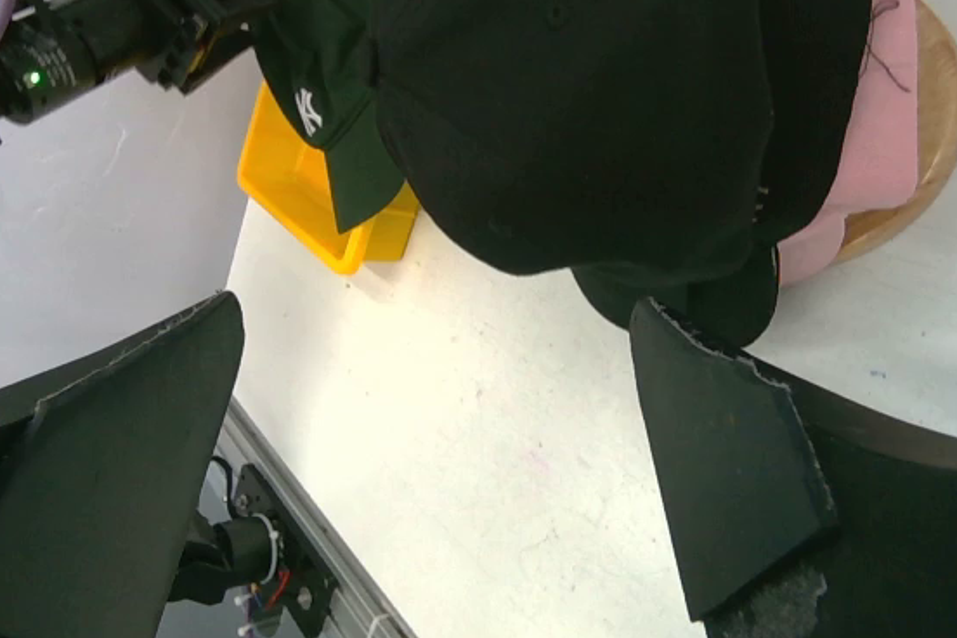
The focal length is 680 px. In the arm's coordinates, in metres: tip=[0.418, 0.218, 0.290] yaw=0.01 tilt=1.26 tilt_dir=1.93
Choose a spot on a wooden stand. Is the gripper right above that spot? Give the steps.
Wooden stand: at (942, 77)
Where the gripper would land: (852, 356)
Error right in the picture ≈ 0.058 m
Error up in the picture ≈ 0.118 m
Picture right, in the arm's axes = (cos(yaw), sin(yaw)) = (cos(0.01), sin(0.01)) = (1.000, 0.010)
Picture up, in the arm's axes = (-sin(yaw), cos(yaw)) = (-0.010, 1.000)
Move = error right * picture right + error up * picture up = 0.058 * (1.000, 0.010) + 0.118 * (-0.010, 1.000) = (0.057, 0.119) m
New position = tip + move = (0.418, 0.218) + (0.057, 0.119) = (0.475, 0.337) m
Length of the move = sqrt(0.057^2 + 0.119^2) = 0.132 m
Lined up (within 0.02 m)? 0.132 >= 0.02, so no
